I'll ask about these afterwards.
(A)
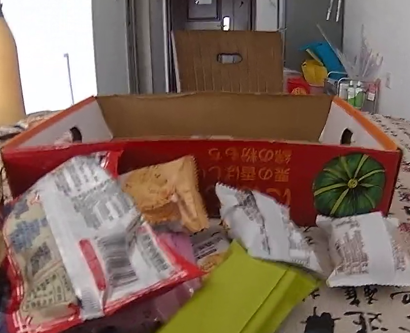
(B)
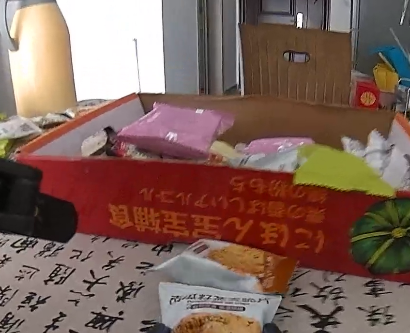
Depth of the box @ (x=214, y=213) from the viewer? 0.23 metres.
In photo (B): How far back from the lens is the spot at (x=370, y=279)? 0.22 metres.
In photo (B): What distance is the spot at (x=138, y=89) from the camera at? 2.99 metres.
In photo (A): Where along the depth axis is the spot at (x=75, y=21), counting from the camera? 2.62 metres.
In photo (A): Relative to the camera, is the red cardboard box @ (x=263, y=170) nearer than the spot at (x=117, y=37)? Yep.
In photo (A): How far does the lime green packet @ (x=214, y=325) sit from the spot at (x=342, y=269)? 0.11 metres.
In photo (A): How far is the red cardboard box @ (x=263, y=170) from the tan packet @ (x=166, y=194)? 0.07 metres.
